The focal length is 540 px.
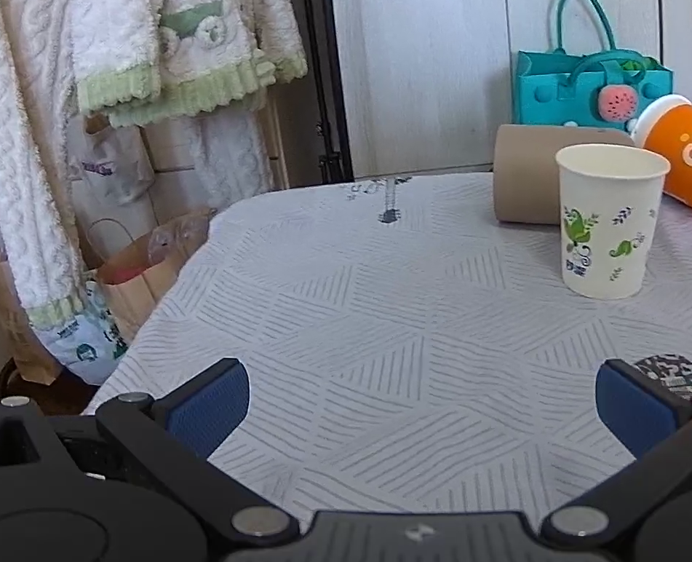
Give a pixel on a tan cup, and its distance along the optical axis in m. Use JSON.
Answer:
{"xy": [519, 185], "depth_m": 0.367}

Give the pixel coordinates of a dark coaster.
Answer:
(672, 370)

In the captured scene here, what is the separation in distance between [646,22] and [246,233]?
3.223ft

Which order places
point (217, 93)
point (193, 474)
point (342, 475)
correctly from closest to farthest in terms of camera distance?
1. point (193, 474)
2. point (342, 475)
3. point (217, 93)

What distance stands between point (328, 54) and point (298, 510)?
38.34 inches

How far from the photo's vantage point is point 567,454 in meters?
0.201

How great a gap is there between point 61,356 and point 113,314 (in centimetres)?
20.6

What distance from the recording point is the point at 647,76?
0.791 metres

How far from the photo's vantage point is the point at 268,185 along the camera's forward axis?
46.21 inches

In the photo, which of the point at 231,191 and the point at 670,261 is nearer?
the point at 670,261

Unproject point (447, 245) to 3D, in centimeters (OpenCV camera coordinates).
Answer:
(7.3, -2.5, 38.4)

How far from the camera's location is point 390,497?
0.654 ft

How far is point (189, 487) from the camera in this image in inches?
2.81

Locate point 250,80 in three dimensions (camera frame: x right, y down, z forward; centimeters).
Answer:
(-15.0, -29.8, 77.2)

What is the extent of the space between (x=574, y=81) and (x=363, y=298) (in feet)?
2.164

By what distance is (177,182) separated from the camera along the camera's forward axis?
4.281 feet

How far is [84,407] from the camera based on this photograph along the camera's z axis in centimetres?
116.1

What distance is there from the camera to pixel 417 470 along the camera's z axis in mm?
210

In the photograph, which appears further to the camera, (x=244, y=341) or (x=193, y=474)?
(x=244, y=341)
